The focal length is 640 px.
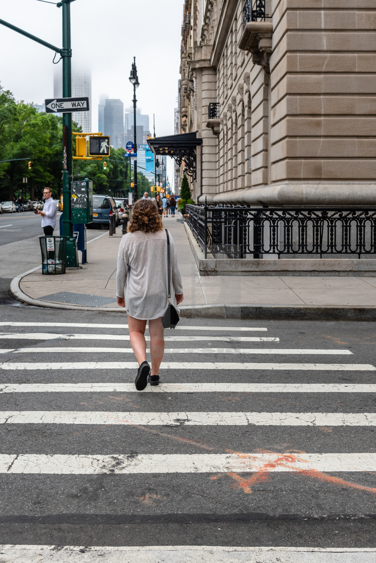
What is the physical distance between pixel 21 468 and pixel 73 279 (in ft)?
32.1

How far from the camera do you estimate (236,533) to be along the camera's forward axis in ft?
11.1

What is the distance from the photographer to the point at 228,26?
97.6 feet

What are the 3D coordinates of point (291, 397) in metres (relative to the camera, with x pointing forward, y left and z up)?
(5.82, -0.95, -1.05)

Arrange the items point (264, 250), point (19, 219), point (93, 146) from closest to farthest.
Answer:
point (264, 250)
point (93, 146)
point (19, 219)

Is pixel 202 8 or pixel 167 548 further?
pixel 202 8

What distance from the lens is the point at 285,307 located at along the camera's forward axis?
1008 cm

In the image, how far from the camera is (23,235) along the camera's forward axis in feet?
93.3

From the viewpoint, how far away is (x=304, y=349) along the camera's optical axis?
786cm

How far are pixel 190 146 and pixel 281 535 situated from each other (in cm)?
3935

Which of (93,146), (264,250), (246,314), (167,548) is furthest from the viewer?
(93,146)

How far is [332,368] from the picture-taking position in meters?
6.87

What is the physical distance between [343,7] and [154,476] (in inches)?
541

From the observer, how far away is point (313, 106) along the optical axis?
14980 mm

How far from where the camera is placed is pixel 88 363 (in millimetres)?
7084

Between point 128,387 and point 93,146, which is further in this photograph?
point 93,146

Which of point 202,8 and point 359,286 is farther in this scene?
point 202,8

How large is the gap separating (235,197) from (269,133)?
5.40 meters

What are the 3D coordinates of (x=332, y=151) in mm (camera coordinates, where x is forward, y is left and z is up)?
(15032, -3386, 3042)

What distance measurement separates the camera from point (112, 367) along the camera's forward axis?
22.7 ft

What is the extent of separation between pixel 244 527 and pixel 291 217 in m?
11.1

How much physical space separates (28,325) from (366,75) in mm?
10113

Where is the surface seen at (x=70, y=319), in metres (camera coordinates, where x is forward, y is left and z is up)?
(9.90, 1.81, -0.59)
